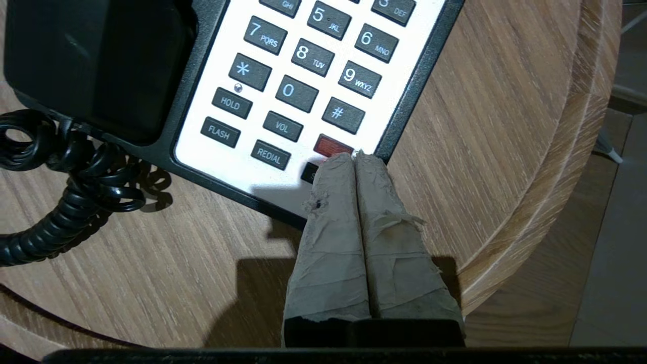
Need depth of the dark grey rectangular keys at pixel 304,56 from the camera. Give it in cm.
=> About 12.7 cm.
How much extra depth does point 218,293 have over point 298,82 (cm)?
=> About 3.8 cm.
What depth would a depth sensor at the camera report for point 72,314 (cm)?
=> About 16.1 cm.
